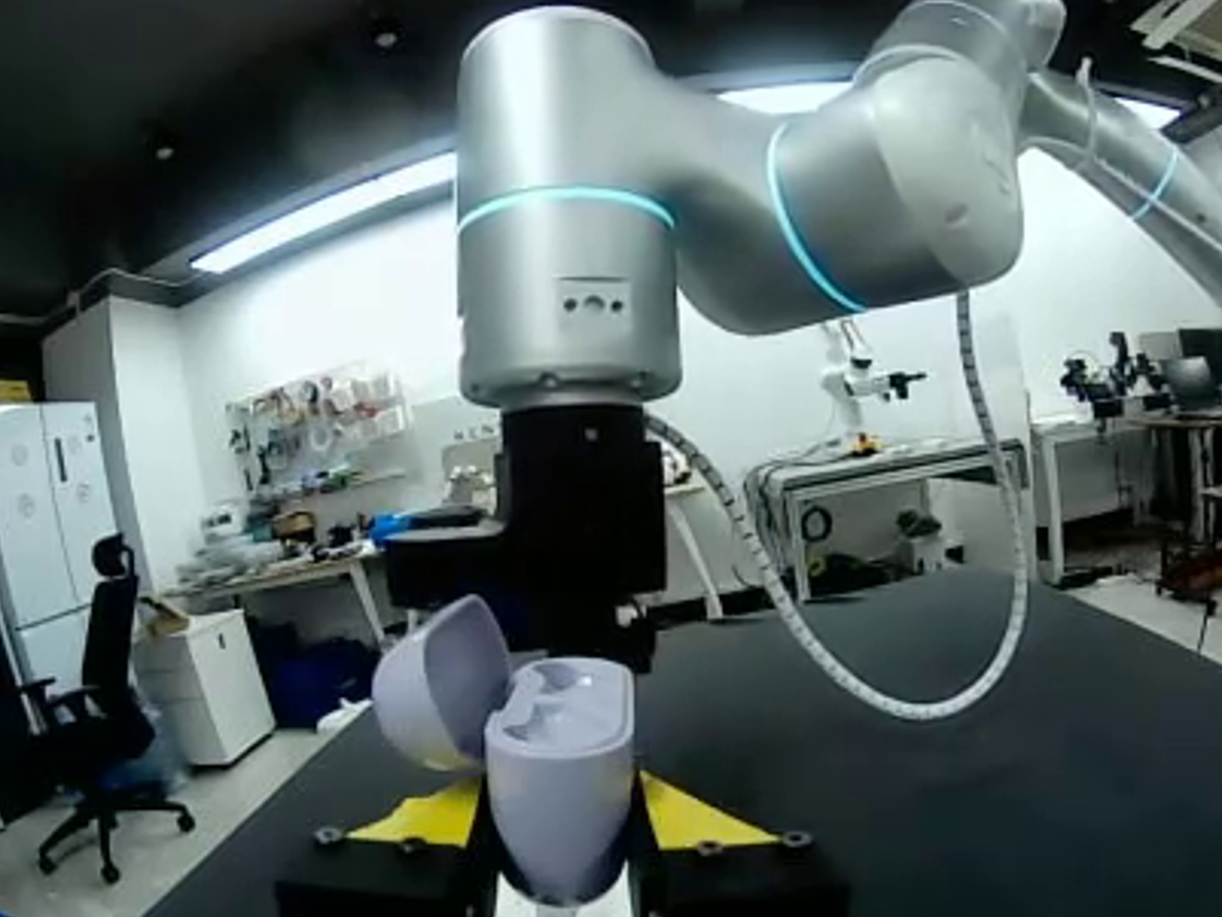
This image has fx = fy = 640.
the lid at x=443, y=677 width, estimated: 2.4cm
distance from camera to the lid at x=443, y=677: 10.5cm
